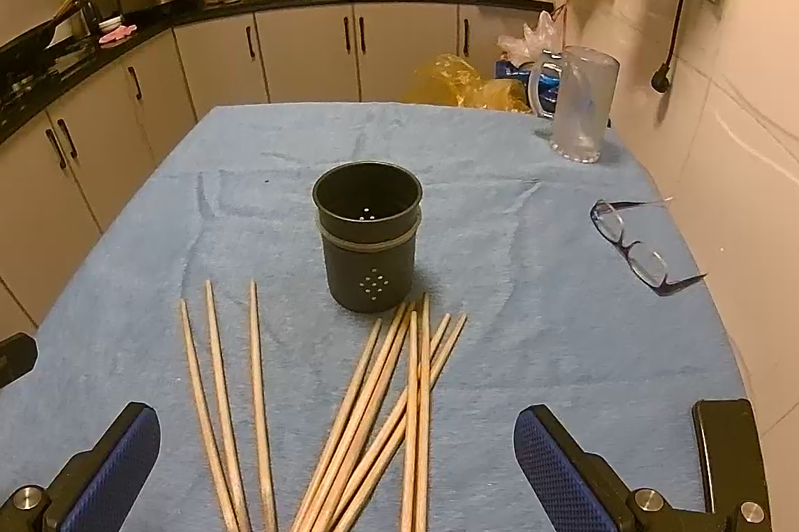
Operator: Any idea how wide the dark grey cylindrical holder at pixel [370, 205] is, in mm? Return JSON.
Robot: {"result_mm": 68}
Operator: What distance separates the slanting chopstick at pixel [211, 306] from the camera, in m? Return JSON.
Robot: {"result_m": 0.370}
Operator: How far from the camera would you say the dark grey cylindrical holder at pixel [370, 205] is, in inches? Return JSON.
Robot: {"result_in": 14.0}
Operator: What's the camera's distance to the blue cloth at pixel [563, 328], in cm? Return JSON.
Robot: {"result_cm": 32.8}
